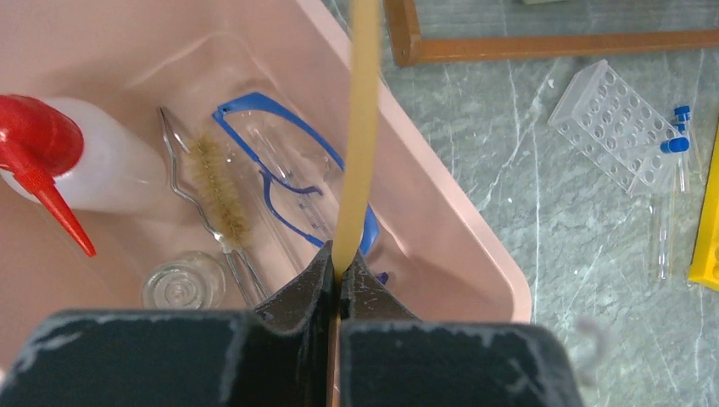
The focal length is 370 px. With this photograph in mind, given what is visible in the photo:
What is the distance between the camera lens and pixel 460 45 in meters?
0.344

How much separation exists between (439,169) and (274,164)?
16.2cm

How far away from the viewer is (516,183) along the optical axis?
1.230 feet

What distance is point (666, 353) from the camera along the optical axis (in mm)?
406

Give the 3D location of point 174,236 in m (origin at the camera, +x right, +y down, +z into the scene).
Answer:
(-0.146, 0.025, 0.289)

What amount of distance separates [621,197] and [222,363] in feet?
1.598

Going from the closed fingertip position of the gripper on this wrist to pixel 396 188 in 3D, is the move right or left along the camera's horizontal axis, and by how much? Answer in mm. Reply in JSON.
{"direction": "right", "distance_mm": 30}

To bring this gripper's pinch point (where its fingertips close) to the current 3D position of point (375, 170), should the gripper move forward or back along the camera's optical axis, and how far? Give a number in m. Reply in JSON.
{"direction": "forward", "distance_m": 0.091}

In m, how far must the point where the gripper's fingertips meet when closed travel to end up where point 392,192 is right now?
0.099

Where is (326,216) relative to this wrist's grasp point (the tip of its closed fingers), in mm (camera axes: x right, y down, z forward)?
(-21, -8, 167)

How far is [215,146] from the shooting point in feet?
0.875

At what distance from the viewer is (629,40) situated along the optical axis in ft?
1.308

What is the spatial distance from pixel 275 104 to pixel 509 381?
251 mm

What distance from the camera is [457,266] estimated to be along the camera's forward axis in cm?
23.2

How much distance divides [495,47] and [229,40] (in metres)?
0.245

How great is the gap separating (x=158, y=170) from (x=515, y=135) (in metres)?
0.333

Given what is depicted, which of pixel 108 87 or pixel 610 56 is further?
pixel 610 56

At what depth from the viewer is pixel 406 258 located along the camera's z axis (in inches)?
11.71

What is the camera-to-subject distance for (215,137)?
0.267 meters

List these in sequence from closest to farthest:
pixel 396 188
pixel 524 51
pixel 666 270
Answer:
1. pixel 396 188
2. pixel 524 51
3. pixel 666 270

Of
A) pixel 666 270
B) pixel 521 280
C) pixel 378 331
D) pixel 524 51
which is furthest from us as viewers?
pixel 666 270

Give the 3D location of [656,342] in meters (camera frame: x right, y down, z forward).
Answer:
(0.333, 0.152, 0.404)

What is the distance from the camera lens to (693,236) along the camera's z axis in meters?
0.430

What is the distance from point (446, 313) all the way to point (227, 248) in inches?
6.84

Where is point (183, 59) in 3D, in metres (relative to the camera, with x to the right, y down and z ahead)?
(-0.129, -0.107, 0.267)

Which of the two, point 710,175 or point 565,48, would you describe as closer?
point 565,48

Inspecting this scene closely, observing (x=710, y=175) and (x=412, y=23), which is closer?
(x=412, y=23)
